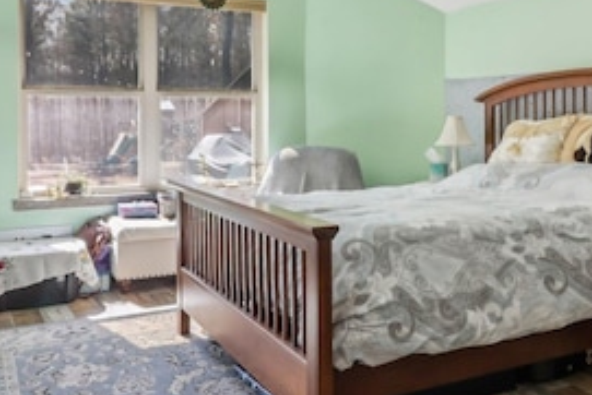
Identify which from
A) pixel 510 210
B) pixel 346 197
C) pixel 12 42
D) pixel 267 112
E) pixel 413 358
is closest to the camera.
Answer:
pixel 413 358

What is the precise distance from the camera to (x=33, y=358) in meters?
3.24

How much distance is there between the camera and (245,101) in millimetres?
5365

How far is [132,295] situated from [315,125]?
2.04m

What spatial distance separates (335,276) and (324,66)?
343cm

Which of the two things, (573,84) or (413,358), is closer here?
(413,358)

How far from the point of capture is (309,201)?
3.09 m

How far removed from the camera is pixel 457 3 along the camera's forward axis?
4.69m

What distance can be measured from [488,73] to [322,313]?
3.02m

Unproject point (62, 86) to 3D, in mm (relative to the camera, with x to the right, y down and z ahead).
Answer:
(-1696, -822, 4674)

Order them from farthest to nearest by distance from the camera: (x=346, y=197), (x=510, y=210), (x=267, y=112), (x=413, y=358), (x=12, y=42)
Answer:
(x=267, y=112) > (x=12, y=42) > (x=346, y=197) > (x=510, y=210) > (x=413, y=358)

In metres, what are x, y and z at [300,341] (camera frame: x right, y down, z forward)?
(0.02, 0.49, 2.29)

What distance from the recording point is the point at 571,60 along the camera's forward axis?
3874 mm

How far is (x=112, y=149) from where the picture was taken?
4.91 m

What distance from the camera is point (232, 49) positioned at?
5.24 m

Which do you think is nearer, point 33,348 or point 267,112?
point 33,348

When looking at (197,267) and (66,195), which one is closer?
(197,267)

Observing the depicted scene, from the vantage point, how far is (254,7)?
516cm

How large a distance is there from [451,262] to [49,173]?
3.37m

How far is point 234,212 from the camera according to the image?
2.73m

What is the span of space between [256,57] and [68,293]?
2.37 meters

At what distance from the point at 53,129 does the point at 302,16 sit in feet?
7.17

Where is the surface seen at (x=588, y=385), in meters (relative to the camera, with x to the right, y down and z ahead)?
(1.27, 0.80, 2.87)
